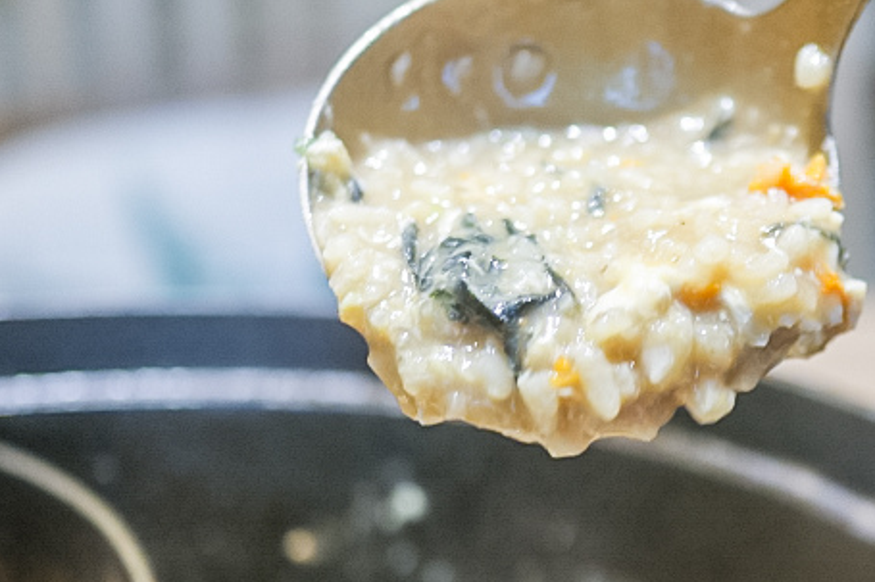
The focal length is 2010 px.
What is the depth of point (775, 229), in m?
0.33
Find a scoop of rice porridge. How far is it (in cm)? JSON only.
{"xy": [585, 267], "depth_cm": 33.3}
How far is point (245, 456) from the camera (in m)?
0.43
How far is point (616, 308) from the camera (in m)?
0.32
